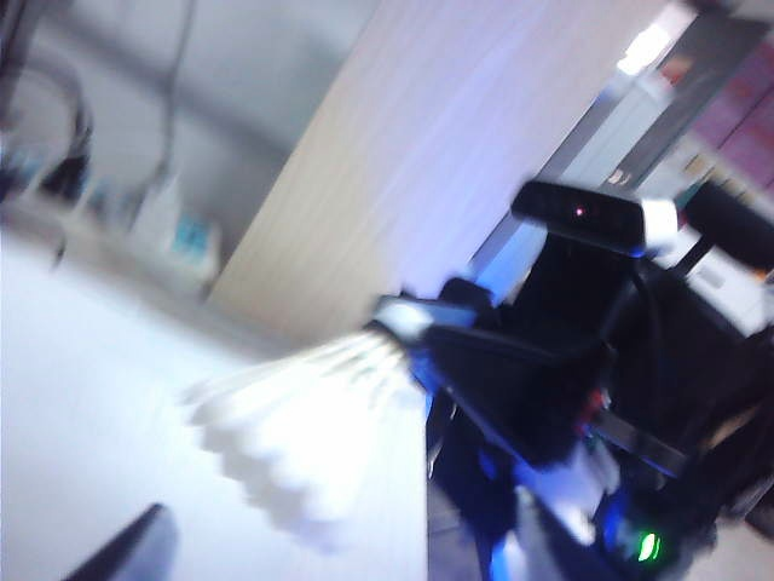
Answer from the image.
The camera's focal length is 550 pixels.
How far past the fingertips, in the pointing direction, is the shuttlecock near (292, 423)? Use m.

around 0.051 m

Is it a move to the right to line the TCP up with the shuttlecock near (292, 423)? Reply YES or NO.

NO

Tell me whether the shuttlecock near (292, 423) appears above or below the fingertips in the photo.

above

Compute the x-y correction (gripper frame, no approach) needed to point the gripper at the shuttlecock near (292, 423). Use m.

0.021 m to the left; 0.027 m down

